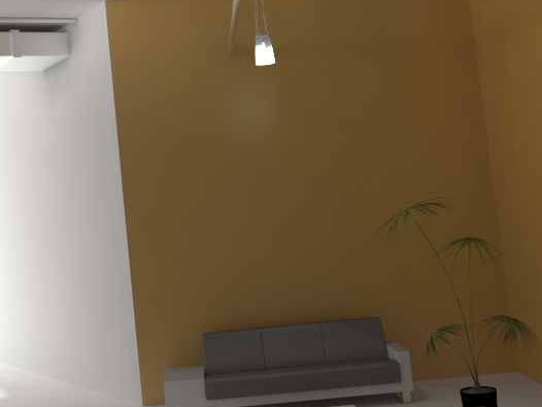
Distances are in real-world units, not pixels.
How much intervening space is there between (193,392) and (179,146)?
269 centimetres

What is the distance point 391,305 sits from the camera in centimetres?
1021

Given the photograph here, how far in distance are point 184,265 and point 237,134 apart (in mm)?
1554

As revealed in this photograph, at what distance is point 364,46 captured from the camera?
10216 mm

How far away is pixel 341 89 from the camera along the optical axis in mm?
10197

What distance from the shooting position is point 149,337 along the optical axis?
10.0 metres

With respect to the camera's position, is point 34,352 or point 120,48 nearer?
point 120,48

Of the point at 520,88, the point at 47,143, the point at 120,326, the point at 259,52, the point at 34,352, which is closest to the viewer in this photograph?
the point at 259,52

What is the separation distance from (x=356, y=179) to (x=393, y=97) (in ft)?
3.29

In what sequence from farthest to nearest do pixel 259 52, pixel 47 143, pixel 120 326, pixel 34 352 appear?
pixel 34 352 > pixel 47 143 > pixel 120 326 > pixel 259 52

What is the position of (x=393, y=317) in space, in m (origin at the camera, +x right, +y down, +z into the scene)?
(1.31, 1.23, 10.20)

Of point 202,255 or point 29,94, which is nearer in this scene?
point 202,255

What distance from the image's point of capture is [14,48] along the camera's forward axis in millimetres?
10573

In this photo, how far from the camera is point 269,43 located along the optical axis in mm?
8003

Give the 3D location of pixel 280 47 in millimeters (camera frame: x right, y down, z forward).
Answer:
(109, -1732, 10150)

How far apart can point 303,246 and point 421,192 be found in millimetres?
1426

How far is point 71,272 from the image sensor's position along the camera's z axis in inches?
452

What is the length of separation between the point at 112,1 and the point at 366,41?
2.87m

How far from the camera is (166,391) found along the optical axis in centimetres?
899

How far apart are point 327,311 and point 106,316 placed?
2569 mm

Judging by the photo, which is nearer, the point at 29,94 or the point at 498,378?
the point at 498,378

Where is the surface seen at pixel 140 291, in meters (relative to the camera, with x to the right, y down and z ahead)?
(-1.43, 0.96, 10.02)

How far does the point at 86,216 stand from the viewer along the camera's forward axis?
10.9 meters
